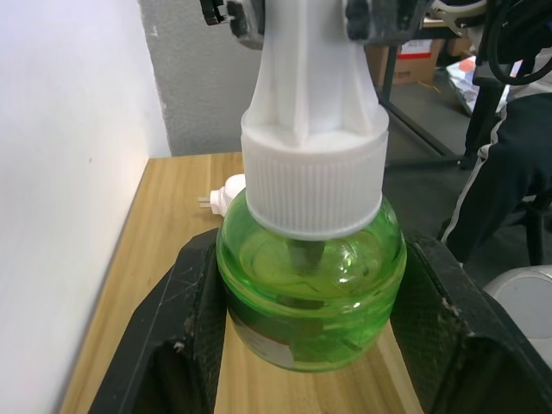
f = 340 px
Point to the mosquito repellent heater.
(x=226, y=191)
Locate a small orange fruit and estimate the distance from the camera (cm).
not visible
